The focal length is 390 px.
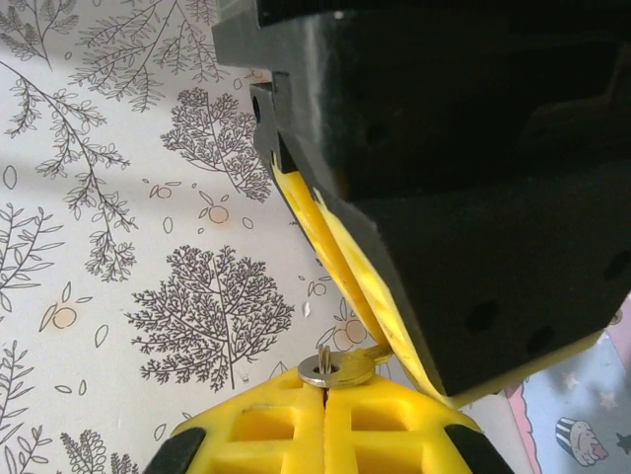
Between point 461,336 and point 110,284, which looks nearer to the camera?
point 461,336

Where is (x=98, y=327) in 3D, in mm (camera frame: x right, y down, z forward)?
(-80, 33, 139)

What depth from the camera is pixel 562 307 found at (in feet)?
0.21

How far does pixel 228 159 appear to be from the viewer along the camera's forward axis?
194 mm

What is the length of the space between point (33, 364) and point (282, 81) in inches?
5.23

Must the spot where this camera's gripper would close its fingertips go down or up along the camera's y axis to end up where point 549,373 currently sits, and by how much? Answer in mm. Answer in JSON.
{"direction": "down", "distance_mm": 23}

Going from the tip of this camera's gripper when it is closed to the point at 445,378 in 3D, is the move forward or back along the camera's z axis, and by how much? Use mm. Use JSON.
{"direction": "back", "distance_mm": 32}

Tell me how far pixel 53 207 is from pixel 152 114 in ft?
0.22

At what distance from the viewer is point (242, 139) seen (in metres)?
0.20

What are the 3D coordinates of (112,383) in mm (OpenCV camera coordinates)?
(-72, 51, 133)

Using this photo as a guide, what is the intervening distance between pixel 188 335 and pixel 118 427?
3.7cm

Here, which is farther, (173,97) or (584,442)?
(173,97)

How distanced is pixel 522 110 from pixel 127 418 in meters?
0.14

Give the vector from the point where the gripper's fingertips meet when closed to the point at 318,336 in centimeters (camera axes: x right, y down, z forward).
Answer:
(-0.1, 0.7, 7.3)

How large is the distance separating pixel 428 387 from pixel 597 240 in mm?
37

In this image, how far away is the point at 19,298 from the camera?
5.33 inches

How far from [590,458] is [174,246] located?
185 mm

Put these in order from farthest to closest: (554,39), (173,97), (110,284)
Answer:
(173,97), (110,284), (554,39)

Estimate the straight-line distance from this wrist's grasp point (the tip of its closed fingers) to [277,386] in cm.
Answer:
1.9

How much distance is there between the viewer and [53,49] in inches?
7.48

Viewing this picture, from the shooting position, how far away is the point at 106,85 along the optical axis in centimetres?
19.0

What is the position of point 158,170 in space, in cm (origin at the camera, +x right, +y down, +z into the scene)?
(-7.4, -3.1, 17.8)

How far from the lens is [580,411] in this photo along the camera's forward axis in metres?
0.15

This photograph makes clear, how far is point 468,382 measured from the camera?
63 mm

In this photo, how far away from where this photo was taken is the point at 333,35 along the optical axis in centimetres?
4.1

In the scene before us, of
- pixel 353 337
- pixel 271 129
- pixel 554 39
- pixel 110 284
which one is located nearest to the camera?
pixel 554 39
